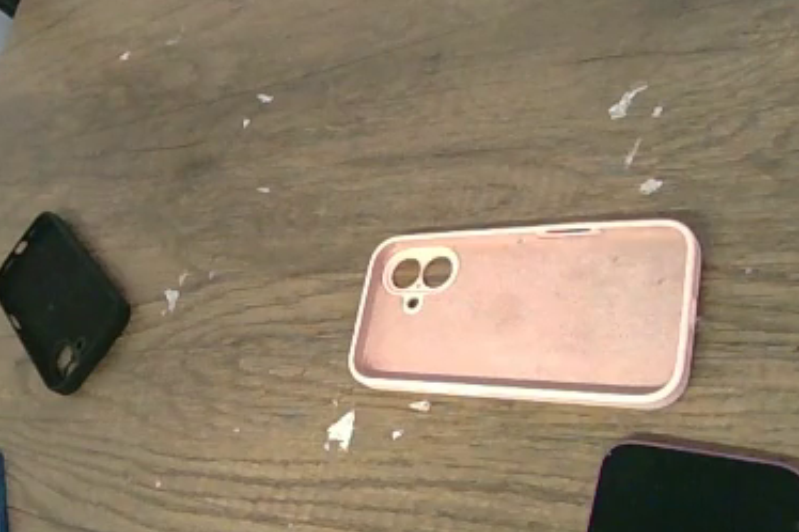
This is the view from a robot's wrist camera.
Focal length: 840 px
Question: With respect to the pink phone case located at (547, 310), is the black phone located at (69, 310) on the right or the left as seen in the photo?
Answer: Left

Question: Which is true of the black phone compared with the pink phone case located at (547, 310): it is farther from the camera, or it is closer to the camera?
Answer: Farther

